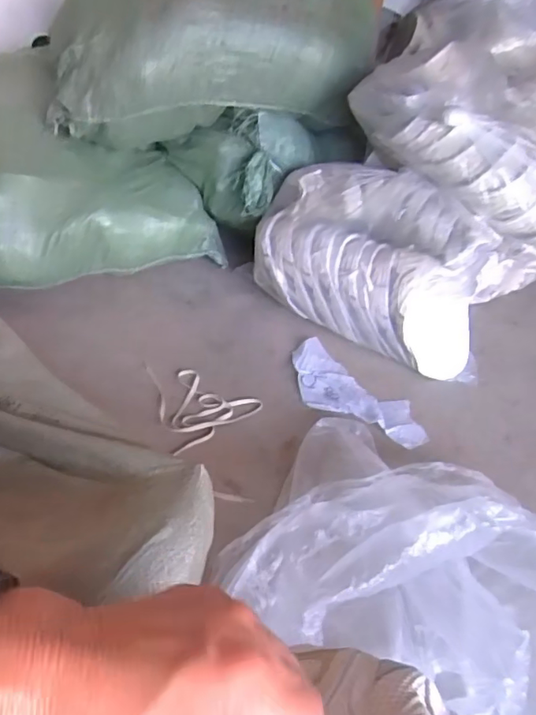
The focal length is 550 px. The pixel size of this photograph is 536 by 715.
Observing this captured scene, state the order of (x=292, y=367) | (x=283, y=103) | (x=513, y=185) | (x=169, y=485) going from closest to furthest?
(x=169, y=485) → (x=513, y=185) → (x=292, y=367) → (x=283, y=103)

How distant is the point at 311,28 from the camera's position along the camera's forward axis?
3.468 feet

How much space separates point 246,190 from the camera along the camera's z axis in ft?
3.78

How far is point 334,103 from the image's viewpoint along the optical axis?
45.57 inches

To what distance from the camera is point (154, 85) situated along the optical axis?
3.459ft

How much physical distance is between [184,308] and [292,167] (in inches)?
14.87

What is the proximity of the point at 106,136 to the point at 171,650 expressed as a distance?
45.84 inches

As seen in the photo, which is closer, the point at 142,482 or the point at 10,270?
the point at 142,482

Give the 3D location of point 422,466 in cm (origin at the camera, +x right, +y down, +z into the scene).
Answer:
(22.5, 16.0, 80.3)

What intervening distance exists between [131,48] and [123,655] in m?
1.15

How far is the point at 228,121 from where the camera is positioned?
3.978 ft

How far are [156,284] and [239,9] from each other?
22.56 inches

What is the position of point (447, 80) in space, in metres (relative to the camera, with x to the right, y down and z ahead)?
(0.311, -0.481, 0.953)

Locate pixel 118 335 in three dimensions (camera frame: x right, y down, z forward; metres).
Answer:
(-0.304, -0.046, 1.117)

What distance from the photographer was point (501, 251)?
1098 mm

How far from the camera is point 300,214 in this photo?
1.07 metres

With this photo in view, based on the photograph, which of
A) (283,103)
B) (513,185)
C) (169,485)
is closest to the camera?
(169,485)

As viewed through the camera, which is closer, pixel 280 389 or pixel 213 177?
pixel 280 389

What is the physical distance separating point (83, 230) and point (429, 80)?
0.71m

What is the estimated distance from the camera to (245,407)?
0.95 meters

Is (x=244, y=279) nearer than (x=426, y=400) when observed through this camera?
No

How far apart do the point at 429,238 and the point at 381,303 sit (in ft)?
0.45

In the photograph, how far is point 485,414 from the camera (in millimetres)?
939
